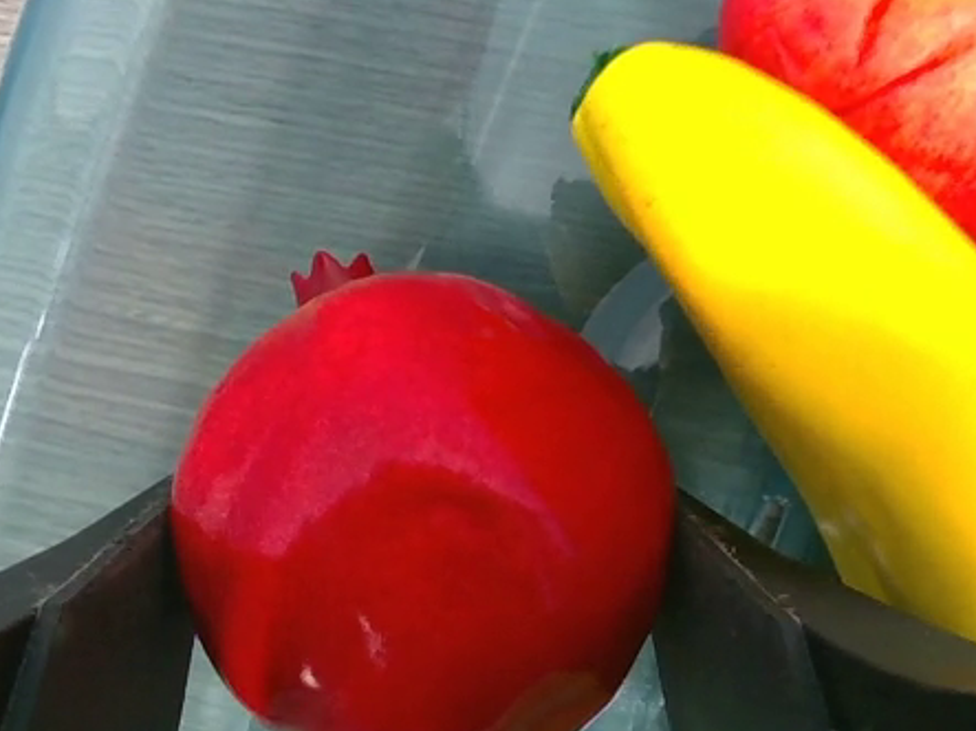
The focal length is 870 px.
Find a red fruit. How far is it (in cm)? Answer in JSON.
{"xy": [424, 492], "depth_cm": 10.3}
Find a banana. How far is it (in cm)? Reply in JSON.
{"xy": [816, 359], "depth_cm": 10.4}
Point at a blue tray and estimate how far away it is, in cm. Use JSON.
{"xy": [177, 139], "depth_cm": 17.8}
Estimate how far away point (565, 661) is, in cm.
10.8
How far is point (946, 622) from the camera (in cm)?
10.1
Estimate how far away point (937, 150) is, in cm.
10.6
